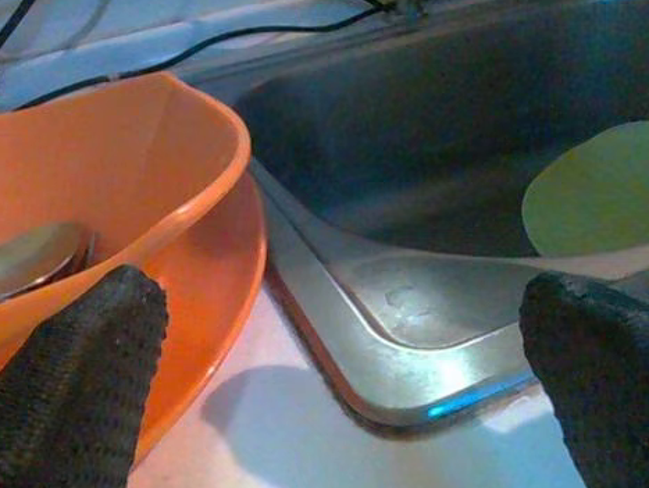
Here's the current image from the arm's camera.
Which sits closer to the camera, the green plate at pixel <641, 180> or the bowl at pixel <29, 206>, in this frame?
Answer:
The bowl.
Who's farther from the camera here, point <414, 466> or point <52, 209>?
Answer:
Point <52, 209>.
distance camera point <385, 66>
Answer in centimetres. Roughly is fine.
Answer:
51 cm.
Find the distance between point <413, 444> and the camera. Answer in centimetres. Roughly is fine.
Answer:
15 cm.
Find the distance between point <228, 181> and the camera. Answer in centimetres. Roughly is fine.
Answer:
14 cm.
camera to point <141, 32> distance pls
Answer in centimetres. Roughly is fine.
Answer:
51 cm.
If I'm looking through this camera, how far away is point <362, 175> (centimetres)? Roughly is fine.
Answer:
55 cm.
